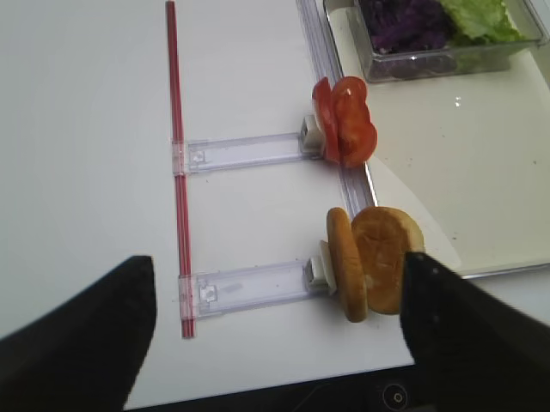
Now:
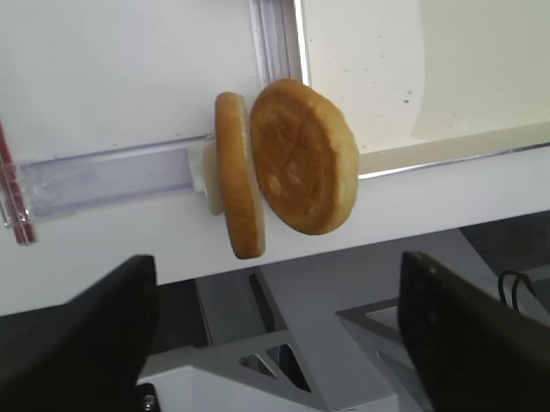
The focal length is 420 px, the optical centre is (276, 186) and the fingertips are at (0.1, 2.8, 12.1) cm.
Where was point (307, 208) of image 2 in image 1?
[394, 283]
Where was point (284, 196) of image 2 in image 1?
[376, 285]
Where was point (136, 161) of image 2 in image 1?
[269, 275]
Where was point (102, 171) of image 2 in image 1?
[246, 282]
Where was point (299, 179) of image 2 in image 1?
[385, 264]
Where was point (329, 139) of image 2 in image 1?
[400, 223]
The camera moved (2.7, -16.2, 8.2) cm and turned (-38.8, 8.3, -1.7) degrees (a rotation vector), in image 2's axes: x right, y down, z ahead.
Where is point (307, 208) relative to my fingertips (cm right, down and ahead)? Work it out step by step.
Match in image 1: (394, 283)
Lens distortion: small
With the camera's turn undone = (394, 283) rotated by (38.8, -8.3, 1.7) degrees = (336, -13)
Shift in y = -13 − 208 = -221 px
Pixels from centre = -13 − 186 = -199 px
Depth = (focal length × move down − pixels from centre × move ahead) ÷ shift = (420 × (-16.2) − (-199) × 8.2) ÷ (-221) = (-6804 − (-1631.8)) ÷ (-221) = -5172.2 ÷ (-221) = 23.4 cm
Right of the camera = (x − centre x) × depth ÷ focal length = (307 − 276) × 23.4 ÷ 420 = 1.7 cm
Down from the camera = (y − centre y) × depth ÷ focal length = (208 − 186) × 23.4 ÷ 420 = 1.2 cm
From the fingertips = (right, down, depth) − fingertips = (1.7, 1.2, 23.4) − (0.1, 2.8, 12.1) = (1.6, -1.6, 11.3) cm
If I closed now, would that point be between the fingertips? no
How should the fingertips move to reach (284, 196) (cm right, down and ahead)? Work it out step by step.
Match in image 1: (376, 285)
Lens distortion: small
With the camera's turn undone = (376, 285) rotated by (38.8, -8.3, 1.7) degrees = (318, -12)
Shift in y = -12 − 196 = -208 px
Pixels from centre = -12 − 186 = -198 px
Depth = (focal length × move down − pixels from centre × move ahead) ÷ shift = (420 × (-16.2) − (-198) × 8.2) ÷ (-208) = (-6804 − (-1623.6)) ÷ (-208) = -5180.4 ÷ (-208) = 24.9 cm
Right of the camera = (x − centre x) × depth ÷ focal length = (284 − 276) × 24.9 ÷ 420 = 0.5 cm
Down from the camera = (y − centre y) × depth ÷ focal length = (196 − 186) × 24.9 ÷ 420 = 0.6 cm
From the fingertips = (right, down, depth) − fingertips = (0.5, 0.6, 24.9) − (0.1, 2.8, 12.1) = (0.4, -2.2, 12.8) cm
If I closed now, would that point be between the fingertips? no
